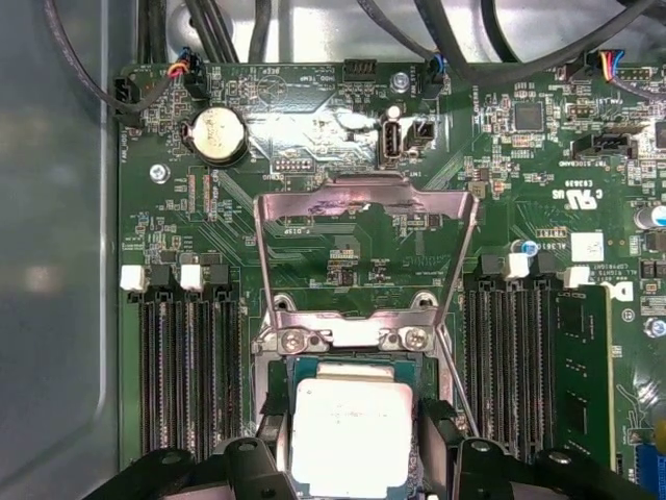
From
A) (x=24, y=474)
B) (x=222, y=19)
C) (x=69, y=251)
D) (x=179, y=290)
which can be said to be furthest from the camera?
(x=222, y=19)

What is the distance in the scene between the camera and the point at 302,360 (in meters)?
0.151

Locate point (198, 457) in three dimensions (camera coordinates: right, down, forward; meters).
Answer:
(-0.050, 0.075, 0.153)

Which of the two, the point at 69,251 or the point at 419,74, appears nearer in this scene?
the point at 69,251

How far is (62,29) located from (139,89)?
3.9 centimetres

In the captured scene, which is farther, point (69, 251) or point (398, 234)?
point (398, 234)

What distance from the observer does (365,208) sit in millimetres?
162

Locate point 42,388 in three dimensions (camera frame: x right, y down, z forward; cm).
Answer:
(-8.4, 3.9, 11.9)

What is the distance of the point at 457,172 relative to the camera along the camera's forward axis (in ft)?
0.539

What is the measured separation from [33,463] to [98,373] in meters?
0.037

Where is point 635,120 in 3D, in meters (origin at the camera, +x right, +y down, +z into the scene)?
(0.125, -0.056, 0.167)

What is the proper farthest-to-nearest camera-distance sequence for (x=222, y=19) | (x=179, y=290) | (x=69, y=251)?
(x=222, y=19)
(x=179, y=290)
(x=69, y=251)

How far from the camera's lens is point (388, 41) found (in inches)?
7.05

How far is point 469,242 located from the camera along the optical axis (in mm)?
165

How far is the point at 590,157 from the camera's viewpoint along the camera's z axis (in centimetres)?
16.6

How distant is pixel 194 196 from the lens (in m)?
0.161

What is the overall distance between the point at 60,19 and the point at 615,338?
231 mm

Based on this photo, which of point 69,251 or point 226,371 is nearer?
point 69,251

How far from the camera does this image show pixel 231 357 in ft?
0.518

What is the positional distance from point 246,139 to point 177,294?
65 millimetres

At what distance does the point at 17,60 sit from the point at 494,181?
162 millimetres

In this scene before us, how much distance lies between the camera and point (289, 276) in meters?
0.161

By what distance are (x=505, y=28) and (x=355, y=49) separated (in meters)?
0.067
